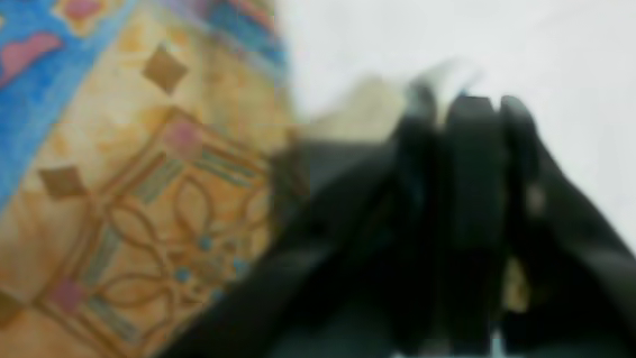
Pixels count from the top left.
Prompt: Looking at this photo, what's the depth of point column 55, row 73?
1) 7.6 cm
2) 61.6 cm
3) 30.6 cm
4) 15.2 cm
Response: 4

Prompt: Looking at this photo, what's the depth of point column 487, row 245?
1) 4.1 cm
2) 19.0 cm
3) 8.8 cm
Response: 3

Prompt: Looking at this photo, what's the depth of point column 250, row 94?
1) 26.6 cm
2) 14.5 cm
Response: 2

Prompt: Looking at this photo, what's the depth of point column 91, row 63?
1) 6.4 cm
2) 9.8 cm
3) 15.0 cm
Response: 3

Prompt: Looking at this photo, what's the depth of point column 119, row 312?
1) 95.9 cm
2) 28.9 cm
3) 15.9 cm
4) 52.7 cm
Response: 3

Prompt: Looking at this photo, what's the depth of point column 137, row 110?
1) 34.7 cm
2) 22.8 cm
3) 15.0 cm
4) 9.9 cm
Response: 3

